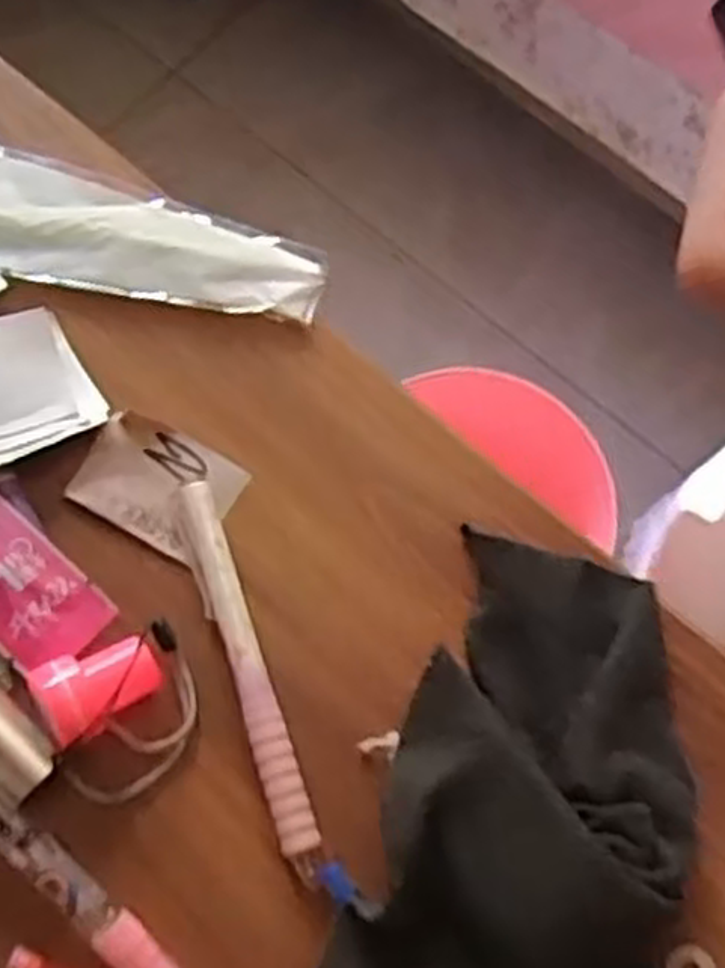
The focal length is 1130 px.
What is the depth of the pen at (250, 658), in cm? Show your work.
Opposite edges: (188, 482), (312, 879)
True span across the line of sight ≈ 13.3 cm
Apparent span = sqrt((312 - 188)^2 + (879 - 482)^2) = 416 px
Depth = focal length * true span / apparent span = 1130 * 13.3 / 416 = 36.1 cm
